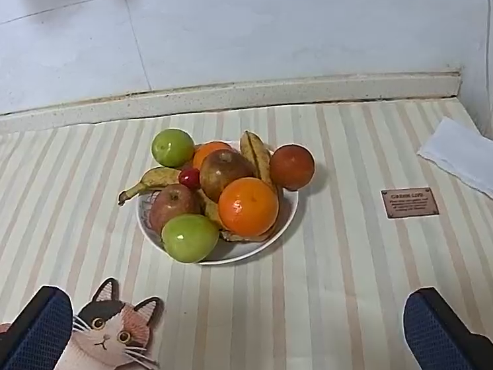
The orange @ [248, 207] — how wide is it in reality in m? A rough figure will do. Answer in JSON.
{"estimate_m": 0.06}
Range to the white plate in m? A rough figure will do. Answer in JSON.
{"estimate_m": 0.47}
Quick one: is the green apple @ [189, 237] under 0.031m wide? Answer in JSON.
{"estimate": false}
